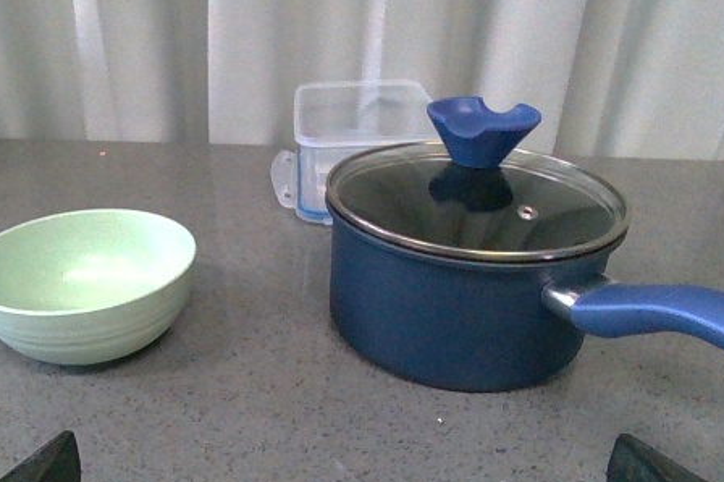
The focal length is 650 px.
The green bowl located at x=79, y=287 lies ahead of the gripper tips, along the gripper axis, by 306 millimetres.
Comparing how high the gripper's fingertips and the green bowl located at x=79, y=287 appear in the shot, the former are lower.
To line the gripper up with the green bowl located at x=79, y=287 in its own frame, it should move 143 millimetres left and 137 millimetres down.
